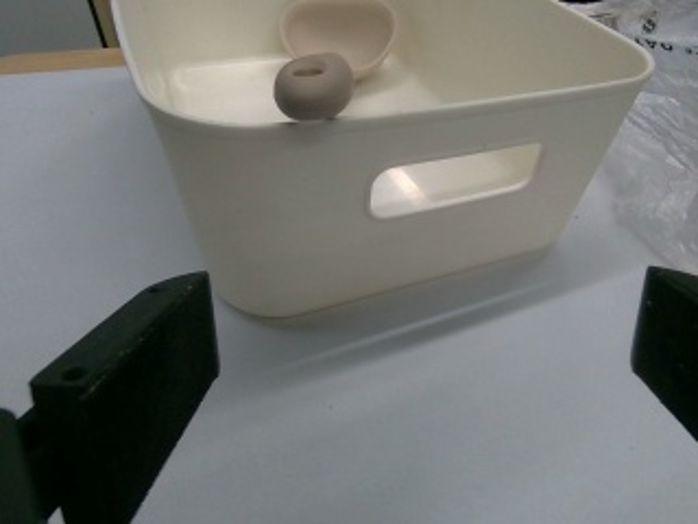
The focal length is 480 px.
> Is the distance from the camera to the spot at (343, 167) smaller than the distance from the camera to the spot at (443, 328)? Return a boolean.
True
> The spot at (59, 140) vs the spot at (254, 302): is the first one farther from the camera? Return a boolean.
True
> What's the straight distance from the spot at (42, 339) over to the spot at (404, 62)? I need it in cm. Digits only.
31.3
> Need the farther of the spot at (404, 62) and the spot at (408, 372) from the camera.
spot at (404, 62)
